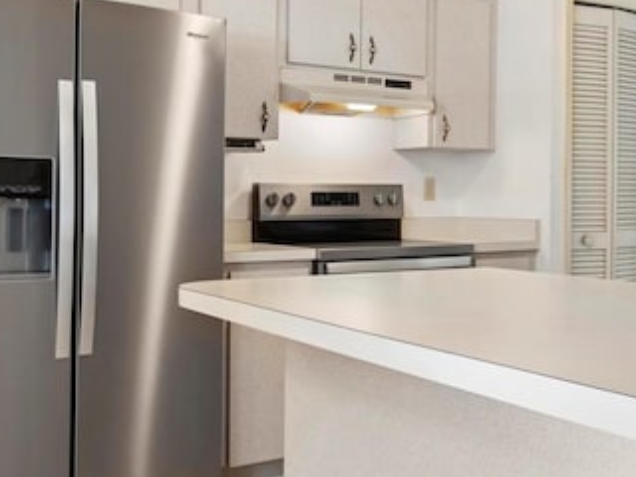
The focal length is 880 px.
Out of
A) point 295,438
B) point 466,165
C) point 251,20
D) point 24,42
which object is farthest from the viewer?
point 466,165

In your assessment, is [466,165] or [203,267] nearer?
[203,267]

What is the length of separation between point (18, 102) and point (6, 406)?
92cm

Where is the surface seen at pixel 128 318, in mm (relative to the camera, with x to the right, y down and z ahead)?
(-617, 263, 3013)

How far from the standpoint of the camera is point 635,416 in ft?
2.41

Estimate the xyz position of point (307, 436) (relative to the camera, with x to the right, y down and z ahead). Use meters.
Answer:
(-0.02, 0.41, 1.89)

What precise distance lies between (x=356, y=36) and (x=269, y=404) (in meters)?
1.63

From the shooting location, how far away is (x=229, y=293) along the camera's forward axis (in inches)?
63.0

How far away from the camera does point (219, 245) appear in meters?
3.17

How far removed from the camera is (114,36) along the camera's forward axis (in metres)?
2.94

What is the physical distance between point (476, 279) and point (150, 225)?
1.46 metres

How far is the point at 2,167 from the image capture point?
2.83 meters

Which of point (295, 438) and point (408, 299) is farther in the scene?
point (295, 438)

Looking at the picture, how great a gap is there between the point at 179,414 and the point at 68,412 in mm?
378

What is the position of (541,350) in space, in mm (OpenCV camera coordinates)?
(252, 127, 979)

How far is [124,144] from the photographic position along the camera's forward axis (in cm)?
297

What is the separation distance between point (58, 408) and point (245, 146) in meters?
1.39

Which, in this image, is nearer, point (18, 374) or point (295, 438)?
point (295, 438)

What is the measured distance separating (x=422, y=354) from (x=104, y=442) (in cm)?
219

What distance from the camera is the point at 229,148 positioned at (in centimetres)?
380

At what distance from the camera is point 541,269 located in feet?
13.1

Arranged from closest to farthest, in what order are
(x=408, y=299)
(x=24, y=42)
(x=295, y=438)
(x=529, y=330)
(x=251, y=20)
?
1. (x=529, y=330)
2. (x=408, y=299)
3. (x=295, y=438)
4. (x=24, y=42)
5. (x=251, y=20)

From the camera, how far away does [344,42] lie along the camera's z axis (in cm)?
387
